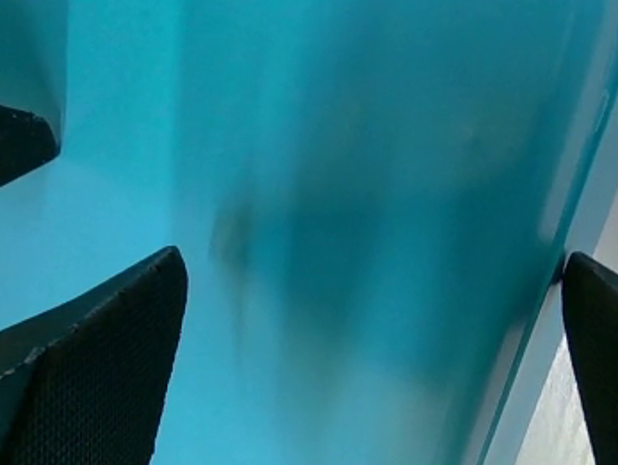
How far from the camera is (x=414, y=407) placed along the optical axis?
0.445 ft

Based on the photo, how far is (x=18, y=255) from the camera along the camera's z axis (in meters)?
0.202

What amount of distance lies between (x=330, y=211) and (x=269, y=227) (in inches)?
0.62

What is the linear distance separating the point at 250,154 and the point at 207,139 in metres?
0.012

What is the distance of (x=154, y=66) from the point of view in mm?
159

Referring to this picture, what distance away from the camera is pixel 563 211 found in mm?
118

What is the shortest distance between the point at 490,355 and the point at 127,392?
64 millimetres

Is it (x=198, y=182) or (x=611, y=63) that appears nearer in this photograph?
(x=611, y=63)

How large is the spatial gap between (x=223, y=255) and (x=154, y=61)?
1.82 inches

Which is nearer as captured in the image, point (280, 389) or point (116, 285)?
point (116, 285)

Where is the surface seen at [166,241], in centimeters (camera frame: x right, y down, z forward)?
(-3.3, 0.2, 16.6)

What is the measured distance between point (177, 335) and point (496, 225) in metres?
0.071

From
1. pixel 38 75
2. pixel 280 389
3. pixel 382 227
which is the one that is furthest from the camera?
pixel 38 75

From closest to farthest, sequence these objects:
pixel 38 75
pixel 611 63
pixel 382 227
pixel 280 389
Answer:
pixel 611 63 < pixel 382 227 < pixel 280 389 < pixel 38 75

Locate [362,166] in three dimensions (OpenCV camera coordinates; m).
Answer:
(0.010, -0.013, 0.132)

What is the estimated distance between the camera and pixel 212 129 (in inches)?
5.96

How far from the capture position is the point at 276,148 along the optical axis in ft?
0.467

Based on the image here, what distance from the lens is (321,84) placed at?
0.133 metres

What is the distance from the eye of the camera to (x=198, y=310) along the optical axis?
165 millimetres

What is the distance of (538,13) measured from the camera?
108mm

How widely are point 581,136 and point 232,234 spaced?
0.251 ft

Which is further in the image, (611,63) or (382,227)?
(382,227)

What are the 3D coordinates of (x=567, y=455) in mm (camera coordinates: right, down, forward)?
(73, 63, 194)
